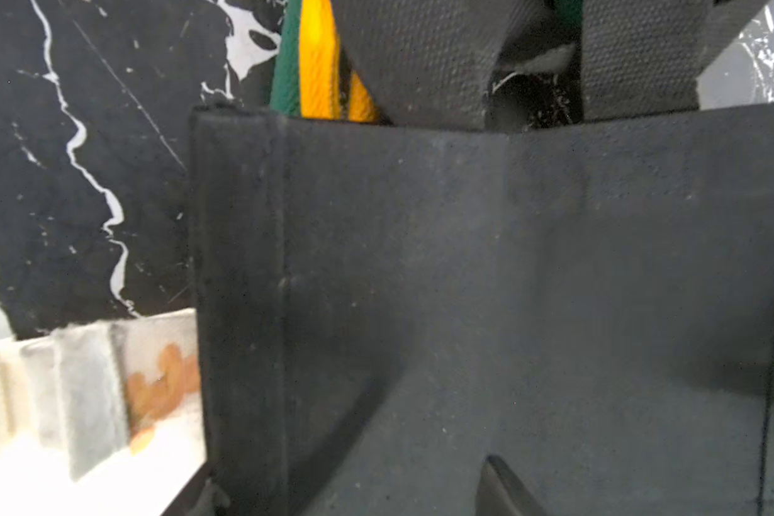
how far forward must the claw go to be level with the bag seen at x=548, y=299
Approximately 5.1 centimetres.
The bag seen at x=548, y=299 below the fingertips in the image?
No.
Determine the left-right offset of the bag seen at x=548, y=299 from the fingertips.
6.1 centimetres right.
